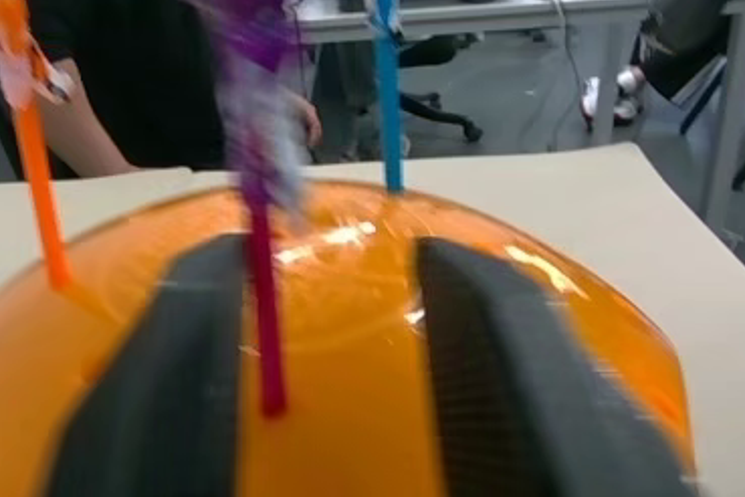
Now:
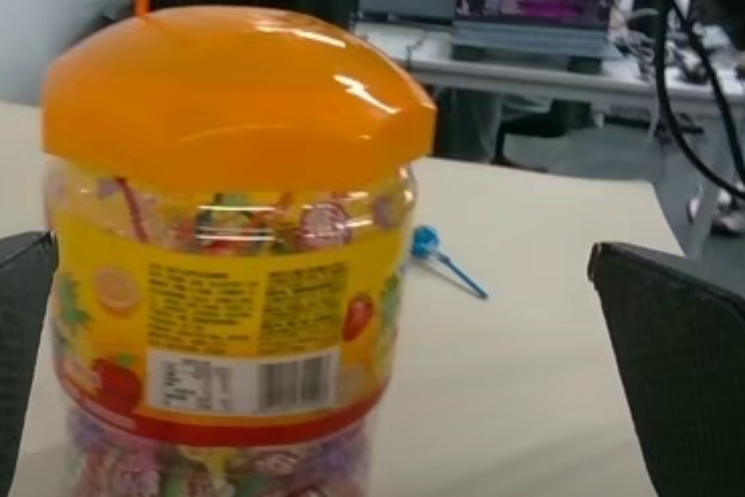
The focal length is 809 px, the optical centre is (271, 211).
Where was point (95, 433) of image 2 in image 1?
out of view
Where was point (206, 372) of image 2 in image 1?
out of view
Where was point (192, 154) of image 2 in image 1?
out of view
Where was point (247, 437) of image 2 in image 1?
out of view
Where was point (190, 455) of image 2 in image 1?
out of view
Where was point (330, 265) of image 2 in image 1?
out of view
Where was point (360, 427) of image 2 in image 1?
out of view
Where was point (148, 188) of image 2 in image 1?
out of view
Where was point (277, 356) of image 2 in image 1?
out of view
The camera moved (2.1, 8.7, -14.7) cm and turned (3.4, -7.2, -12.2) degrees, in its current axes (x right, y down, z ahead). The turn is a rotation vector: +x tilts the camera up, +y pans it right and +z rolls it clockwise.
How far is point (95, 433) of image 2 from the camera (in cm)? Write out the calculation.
In image 1: out of view, so can't triangulate
Depth ~ 29.0 cm
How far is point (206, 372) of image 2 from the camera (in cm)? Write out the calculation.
In image 1: out of view, so can't triangulate
Depth ~ 25.4 cm
